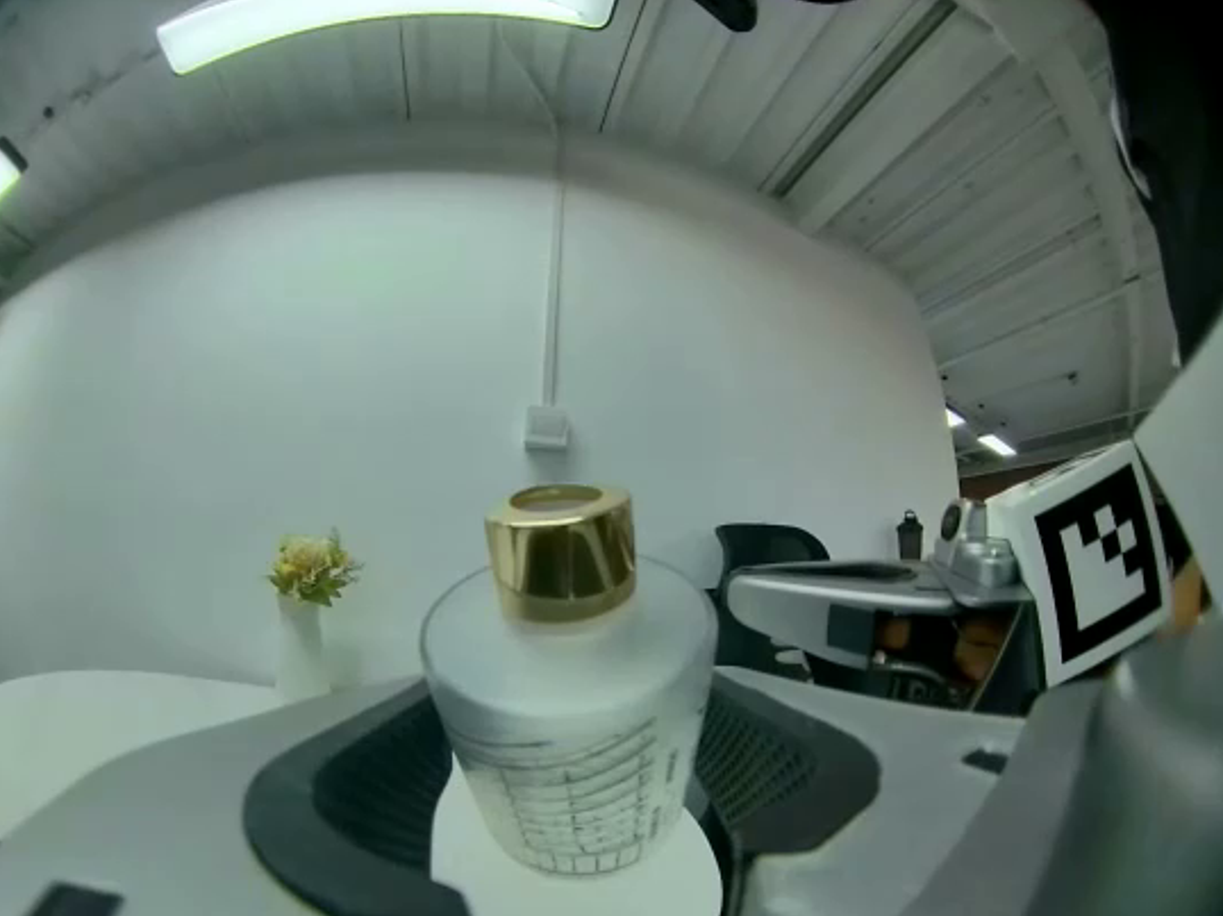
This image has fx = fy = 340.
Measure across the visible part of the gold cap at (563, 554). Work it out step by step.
Physical span ≈ 2.8 cm
Endpoints: (489, 554), (635, 554)
Span in the image = 635 − 489 = 146 px
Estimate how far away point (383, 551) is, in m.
0.608
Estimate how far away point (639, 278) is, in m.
0.841
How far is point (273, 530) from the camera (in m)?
0.561
